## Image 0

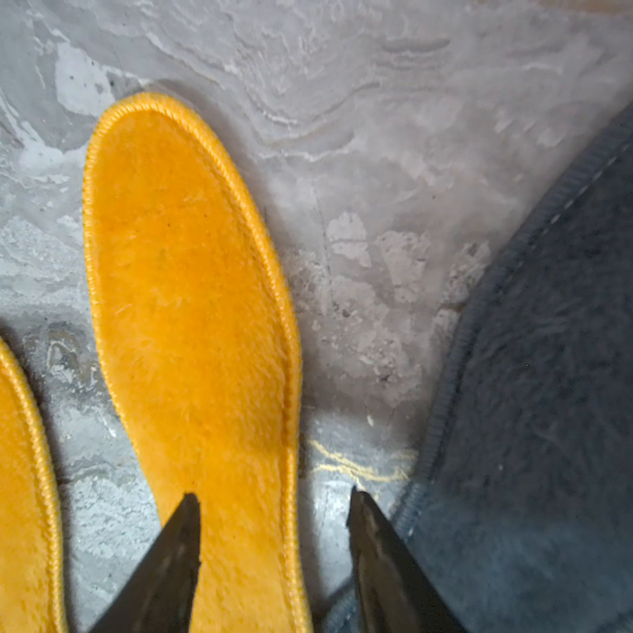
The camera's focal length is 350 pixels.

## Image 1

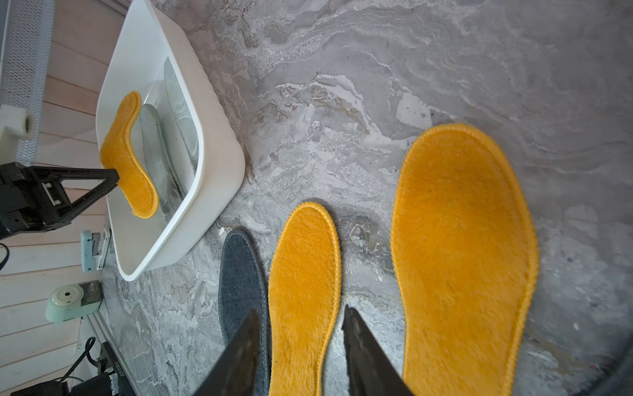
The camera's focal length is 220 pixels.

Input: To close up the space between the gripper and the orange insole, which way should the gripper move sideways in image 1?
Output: Right.
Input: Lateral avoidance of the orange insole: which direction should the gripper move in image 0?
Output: Right.
